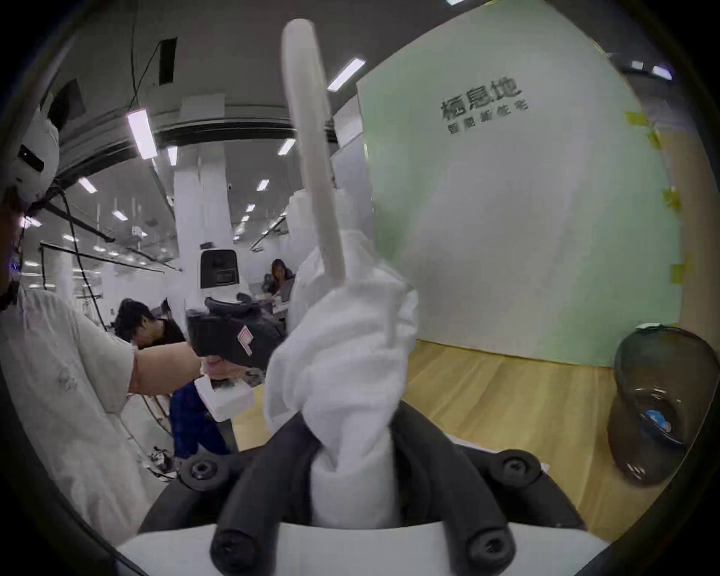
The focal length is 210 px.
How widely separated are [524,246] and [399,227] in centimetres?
46.9

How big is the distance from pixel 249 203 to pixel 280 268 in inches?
96.66

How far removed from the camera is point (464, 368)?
56.2cm

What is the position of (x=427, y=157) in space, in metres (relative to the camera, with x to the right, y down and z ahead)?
(0.245, -0.476, 0.659)

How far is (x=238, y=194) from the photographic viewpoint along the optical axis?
3579mm

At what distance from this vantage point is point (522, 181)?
43.2 centimetres

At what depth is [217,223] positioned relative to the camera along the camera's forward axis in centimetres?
308.7

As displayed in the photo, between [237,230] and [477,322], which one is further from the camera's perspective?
[237,230]

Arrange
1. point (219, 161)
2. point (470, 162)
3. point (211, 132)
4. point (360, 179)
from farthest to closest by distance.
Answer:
point (219, 161) → point (211, 132) → point (360, 179) → point (470, 162)

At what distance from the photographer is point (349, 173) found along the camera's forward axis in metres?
1.147

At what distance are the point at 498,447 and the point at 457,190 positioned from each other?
0.704 metres

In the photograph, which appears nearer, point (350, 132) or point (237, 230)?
point (350, 132)

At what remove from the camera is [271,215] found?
4111mm

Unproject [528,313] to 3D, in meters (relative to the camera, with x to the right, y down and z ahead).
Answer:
(0.479, 0.072, 0.484)

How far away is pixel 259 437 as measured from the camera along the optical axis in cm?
41.9

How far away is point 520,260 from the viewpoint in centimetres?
48.5

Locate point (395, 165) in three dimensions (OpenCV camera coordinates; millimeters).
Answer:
(143, -502, 776)

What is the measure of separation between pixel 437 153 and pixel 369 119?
46.4 cm

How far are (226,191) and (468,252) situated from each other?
4.104 m

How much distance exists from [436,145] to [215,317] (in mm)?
812

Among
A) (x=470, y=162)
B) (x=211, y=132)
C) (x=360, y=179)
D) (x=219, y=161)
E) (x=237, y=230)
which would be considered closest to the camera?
(x=470, y=162)

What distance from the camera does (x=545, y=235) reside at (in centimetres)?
41.6

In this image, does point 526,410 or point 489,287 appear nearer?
point 526,410
